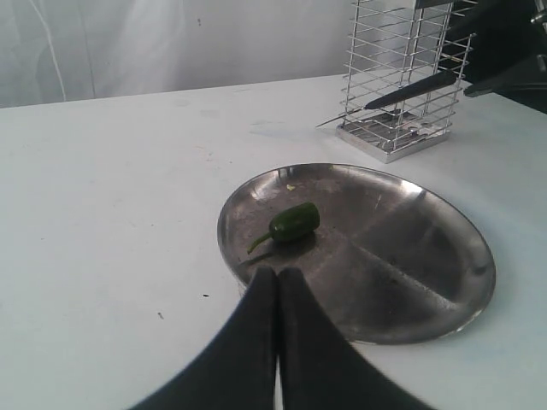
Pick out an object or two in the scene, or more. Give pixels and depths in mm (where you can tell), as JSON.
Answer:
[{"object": "chilli", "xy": [294, 221], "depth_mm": 393}, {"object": "knife", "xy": [409, 87]}, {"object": "holder", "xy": [393, 128], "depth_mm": 614}]

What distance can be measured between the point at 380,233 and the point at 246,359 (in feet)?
1.20

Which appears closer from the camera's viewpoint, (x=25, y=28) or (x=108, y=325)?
(x=108, y=325)

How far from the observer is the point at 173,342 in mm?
294

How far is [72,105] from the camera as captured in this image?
2.213 ft

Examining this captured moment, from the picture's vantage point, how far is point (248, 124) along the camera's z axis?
2.123 ft

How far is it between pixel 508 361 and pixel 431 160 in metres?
0.33

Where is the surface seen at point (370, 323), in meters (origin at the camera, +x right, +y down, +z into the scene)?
(0.075, 0.104, 0.321)

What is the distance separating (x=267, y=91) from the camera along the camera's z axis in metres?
0.79

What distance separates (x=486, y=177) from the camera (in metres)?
0.55

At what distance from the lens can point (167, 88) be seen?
0.79 meters

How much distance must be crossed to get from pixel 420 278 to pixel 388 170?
20.6 cm

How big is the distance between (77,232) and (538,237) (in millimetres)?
455

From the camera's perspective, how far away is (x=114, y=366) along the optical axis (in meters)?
0.28

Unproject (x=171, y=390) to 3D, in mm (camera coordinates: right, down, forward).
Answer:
(-15, 30, 63)

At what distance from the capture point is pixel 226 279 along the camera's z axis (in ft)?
1.15

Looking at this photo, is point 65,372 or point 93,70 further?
point 93,70

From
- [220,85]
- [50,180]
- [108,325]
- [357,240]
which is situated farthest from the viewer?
[220,85]
